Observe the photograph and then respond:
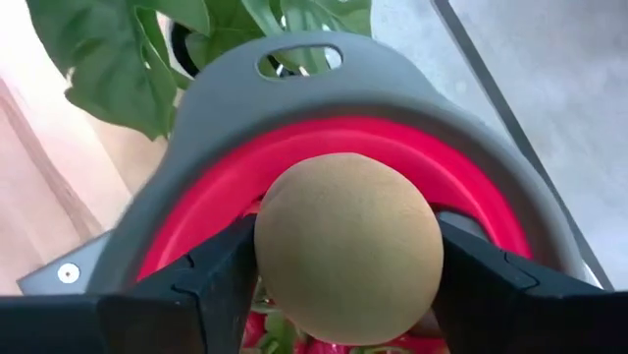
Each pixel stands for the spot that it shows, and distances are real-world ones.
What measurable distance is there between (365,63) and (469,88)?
1.55 meters

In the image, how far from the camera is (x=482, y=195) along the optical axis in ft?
0.52

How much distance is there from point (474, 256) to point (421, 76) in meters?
0.09

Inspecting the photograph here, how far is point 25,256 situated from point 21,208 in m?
0.04

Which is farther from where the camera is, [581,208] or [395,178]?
[581,208]

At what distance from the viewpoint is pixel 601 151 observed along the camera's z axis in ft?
5.28

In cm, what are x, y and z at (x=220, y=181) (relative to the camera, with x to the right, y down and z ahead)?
(-3.8, 0.2, 13.3)

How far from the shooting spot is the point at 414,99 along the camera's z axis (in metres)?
0.13

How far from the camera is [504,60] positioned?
1534 mm

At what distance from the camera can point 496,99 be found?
4.901 ft

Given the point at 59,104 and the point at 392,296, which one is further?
the point at 59,104

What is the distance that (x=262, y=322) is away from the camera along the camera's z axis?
6.08 inches

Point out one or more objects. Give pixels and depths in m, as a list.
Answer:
- tan kiwi (348, 247): 0.072 m

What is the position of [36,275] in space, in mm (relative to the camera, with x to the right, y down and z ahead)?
(-142, 52, 163)

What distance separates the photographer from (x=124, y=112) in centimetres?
15.5

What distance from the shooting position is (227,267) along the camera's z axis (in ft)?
0.24

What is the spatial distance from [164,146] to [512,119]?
64.35 inches

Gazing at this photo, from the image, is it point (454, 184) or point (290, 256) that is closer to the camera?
point (290, 256)
